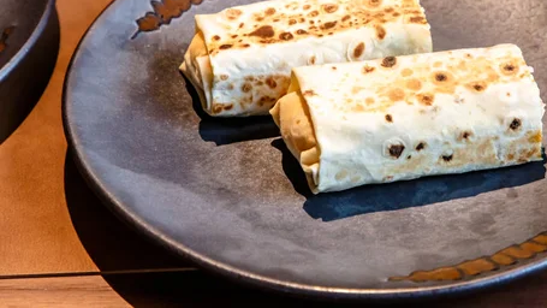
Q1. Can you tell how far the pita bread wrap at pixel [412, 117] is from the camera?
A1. around 56.7 cm

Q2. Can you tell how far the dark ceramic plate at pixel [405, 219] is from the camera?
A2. around 55.4 cm

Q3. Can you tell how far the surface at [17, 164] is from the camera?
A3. around 60.0 cm

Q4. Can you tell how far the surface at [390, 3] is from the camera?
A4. around 62.7 cm

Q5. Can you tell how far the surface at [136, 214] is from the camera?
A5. around 53.4 cm

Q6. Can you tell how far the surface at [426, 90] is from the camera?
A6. around 57.6 cm

